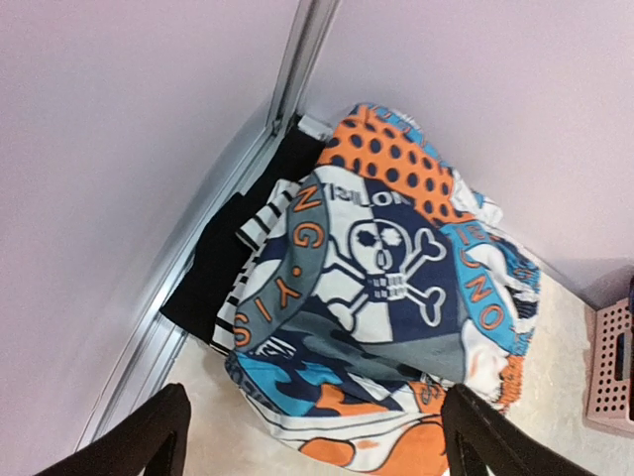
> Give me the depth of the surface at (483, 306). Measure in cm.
22.7 cm.
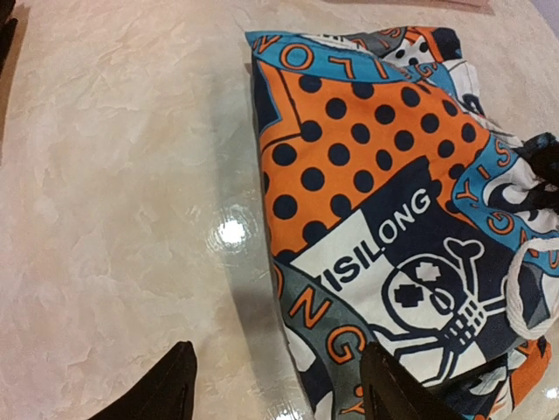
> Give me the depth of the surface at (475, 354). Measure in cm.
11.6 cm.
